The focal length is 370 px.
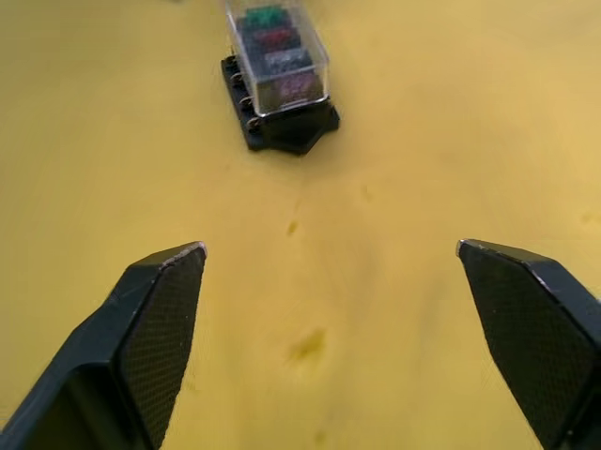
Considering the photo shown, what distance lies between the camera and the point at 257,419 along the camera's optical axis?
0.450 feet

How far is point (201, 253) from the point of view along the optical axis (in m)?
0.098

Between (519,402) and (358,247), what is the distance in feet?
0.335

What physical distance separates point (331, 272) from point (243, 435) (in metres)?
0.074

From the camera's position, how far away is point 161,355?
0.072 meters

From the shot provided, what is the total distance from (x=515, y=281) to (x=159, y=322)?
0.240 ft

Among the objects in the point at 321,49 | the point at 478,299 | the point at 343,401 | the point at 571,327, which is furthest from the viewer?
the point at 321,49

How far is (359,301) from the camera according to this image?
162mm

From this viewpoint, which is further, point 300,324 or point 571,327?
point 300,324

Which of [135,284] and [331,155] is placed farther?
[331,155]

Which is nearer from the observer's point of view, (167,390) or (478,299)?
(167,390)

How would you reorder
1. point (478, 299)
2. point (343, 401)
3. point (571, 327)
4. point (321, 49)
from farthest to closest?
point (321, 49)
point (343, 401)
point (478, 299)
point (571, 327)

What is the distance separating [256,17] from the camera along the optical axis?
0.649ft

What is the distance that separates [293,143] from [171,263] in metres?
0.128

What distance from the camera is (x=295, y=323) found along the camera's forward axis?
15.6 cm

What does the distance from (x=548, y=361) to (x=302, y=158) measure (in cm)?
14.9

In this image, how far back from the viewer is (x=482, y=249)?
9.1cm

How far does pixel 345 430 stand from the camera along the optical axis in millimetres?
137

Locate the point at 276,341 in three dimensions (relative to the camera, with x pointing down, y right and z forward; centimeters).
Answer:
(4.9, -1.0, 15.2)

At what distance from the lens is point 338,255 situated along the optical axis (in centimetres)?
17.2

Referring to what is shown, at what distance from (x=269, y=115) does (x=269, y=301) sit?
0.304 feet

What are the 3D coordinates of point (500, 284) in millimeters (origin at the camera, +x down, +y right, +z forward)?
(14, 46, 83)

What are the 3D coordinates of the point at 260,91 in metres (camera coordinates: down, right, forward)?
(-0.064, -0.019, 0.179)
